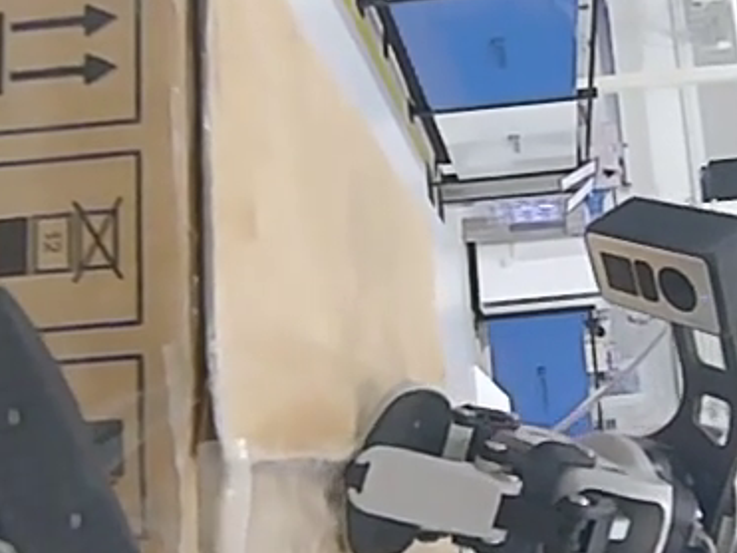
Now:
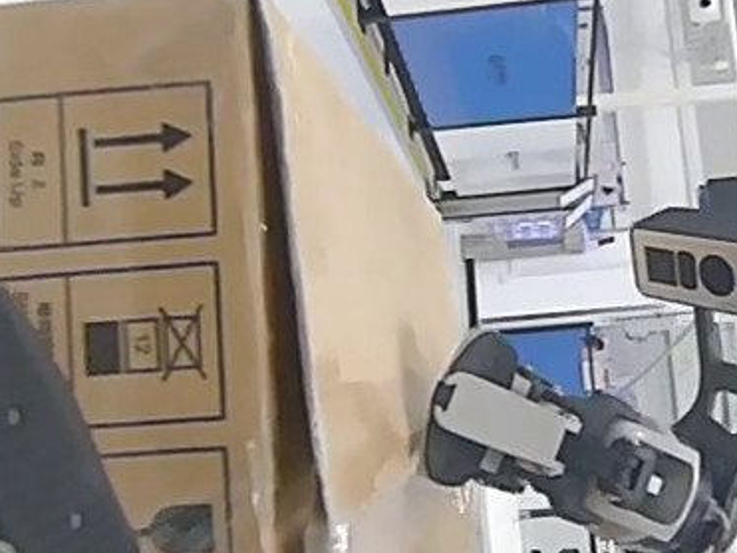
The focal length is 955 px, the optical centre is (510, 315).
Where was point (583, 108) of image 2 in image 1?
[583, 90]
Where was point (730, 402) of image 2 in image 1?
[716, 408]
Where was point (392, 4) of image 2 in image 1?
out of view
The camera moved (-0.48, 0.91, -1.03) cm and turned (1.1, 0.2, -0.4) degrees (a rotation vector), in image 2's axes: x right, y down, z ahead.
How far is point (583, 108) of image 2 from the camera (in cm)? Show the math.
Match in image 1: (583, 90)
Lens distortion: small
With the camera's turn undone = (583, 90) rotated by (-1.1, -0.2, 0.4) degrees = (581, 110)
Disparity in x = 581 - 583 = -2 px, too small to triangulate
Depth by eye ≈ 492.9 cm
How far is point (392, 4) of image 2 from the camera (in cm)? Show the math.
Match in image 1: out of view, so can't triangulate
Depth by eye ≈ 400.0 cm
